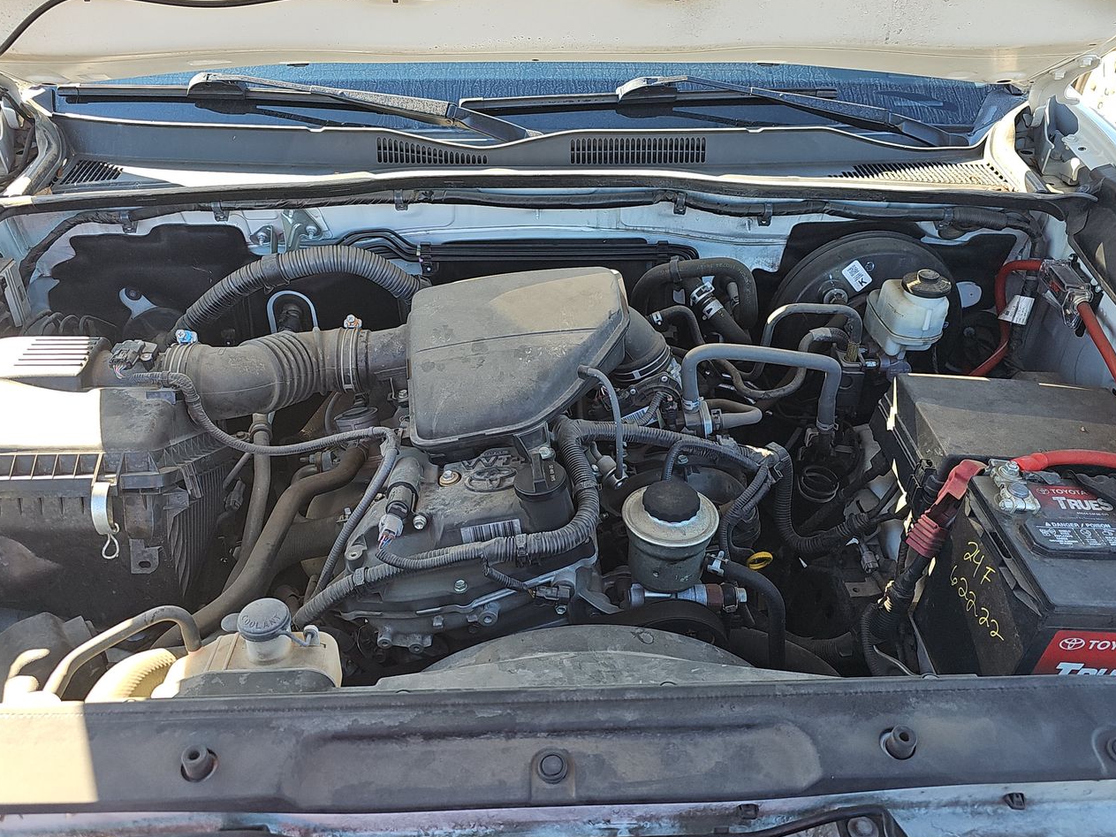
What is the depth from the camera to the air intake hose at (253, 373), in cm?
101.8
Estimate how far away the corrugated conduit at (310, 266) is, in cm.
113.0
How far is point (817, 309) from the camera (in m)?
1.11
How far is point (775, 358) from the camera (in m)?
1.05
